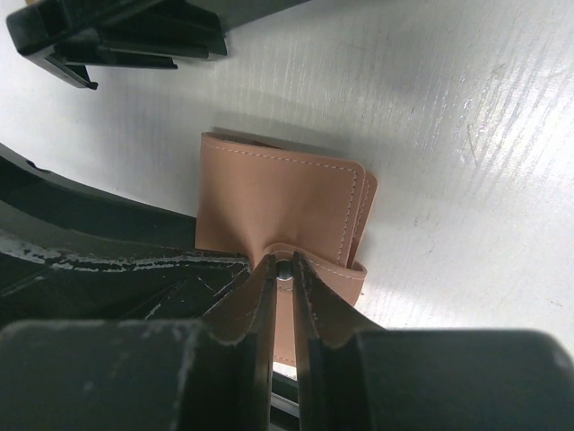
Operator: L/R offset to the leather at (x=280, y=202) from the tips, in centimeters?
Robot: Left: 0.2 cm
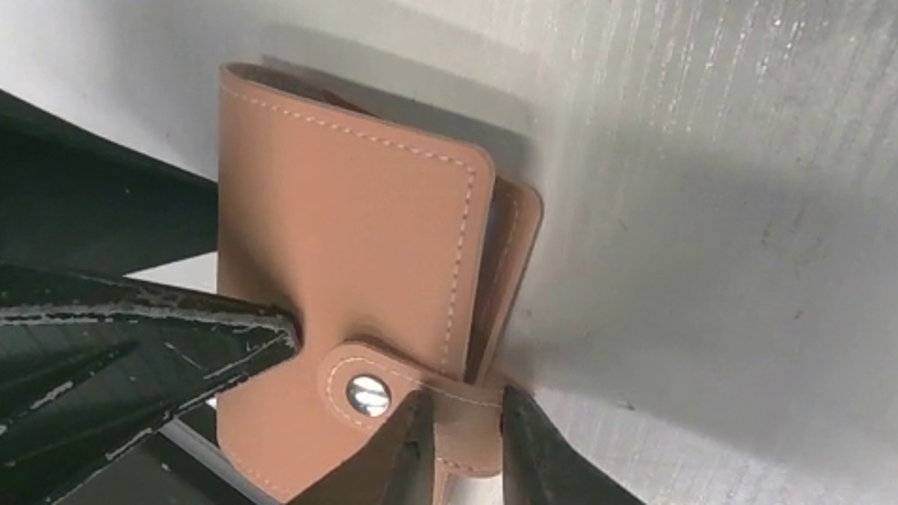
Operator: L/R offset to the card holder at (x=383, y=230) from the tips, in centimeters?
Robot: Left: 1.6 cm
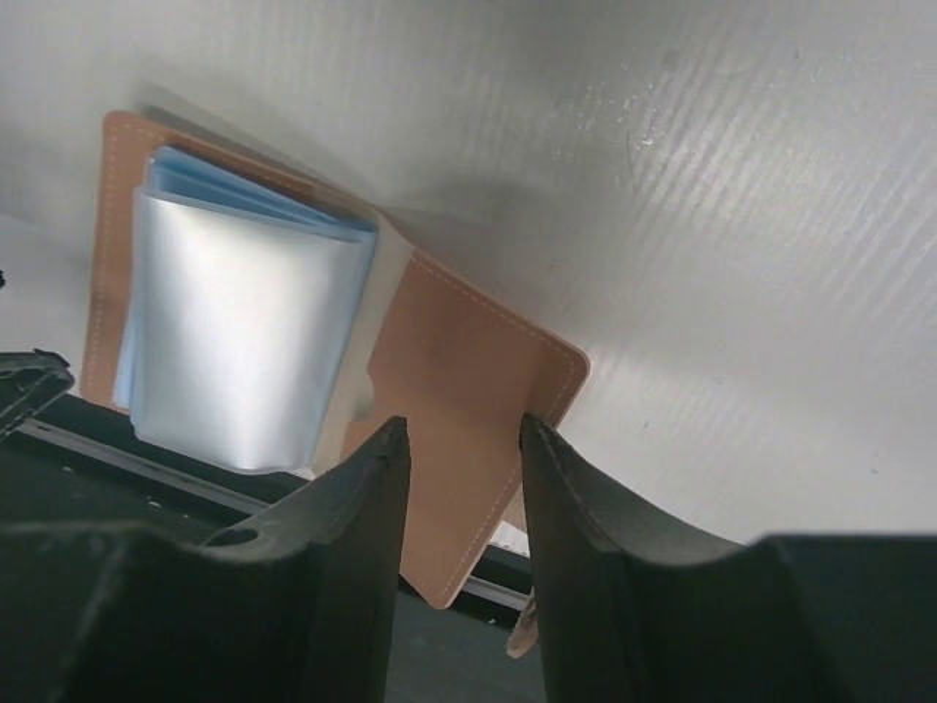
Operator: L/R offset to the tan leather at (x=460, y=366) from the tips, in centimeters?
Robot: Left: 0.3 cm
